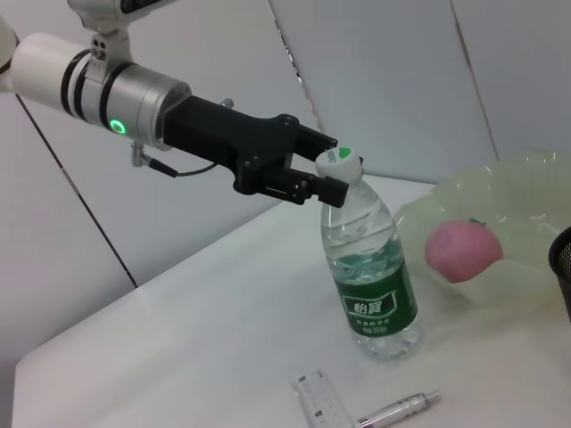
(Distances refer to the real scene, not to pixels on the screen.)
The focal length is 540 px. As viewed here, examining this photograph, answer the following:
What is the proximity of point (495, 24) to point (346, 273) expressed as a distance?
0.976ft

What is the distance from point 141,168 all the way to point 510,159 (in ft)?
1.783

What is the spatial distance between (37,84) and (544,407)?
0.414m

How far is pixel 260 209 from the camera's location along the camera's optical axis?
94.7 centimetres

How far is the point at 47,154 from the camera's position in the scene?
2.612ft

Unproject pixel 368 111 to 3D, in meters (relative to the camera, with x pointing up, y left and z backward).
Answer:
(0.153, -0.113, -0.798)

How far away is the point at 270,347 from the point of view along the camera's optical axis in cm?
54.5

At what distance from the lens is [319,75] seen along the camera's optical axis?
0.864 meters

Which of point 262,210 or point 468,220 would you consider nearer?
point 468,220

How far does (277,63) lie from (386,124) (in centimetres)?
24.2

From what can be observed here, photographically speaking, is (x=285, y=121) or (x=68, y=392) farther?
(x=68, y=392)

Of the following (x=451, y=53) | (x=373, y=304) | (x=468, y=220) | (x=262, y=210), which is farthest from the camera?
(x=262, y=210)

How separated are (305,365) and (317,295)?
0.383 feet

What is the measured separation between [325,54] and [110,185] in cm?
38.6

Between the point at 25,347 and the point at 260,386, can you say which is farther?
the point at 25,347

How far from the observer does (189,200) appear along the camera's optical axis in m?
0.894

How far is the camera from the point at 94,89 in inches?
15.35

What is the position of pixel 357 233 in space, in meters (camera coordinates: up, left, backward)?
(-0.013, -0.048, -0.394)

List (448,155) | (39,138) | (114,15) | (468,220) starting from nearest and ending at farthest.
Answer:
(114,15)
(468,220)
(448,155)
(39,138)

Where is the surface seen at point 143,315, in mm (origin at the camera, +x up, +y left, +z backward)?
(-139, 205, -752)

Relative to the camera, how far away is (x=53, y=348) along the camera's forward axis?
773mm

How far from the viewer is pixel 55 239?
81.6 cm

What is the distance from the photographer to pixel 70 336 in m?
0.788
